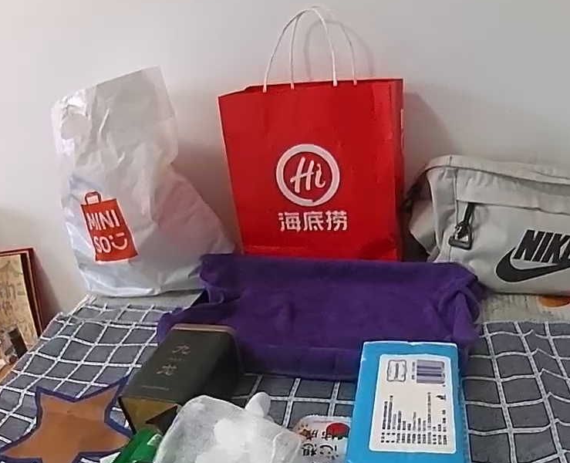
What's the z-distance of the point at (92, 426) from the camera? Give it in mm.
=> 453 mm
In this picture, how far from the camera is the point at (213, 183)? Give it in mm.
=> 804 mm
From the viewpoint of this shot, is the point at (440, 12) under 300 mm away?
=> no
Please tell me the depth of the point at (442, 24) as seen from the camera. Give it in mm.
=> 626 mm
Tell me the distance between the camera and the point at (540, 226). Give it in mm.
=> 550 mm
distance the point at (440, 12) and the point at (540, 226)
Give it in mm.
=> 342 mm
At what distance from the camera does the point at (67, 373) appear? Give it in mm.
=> 552 mm
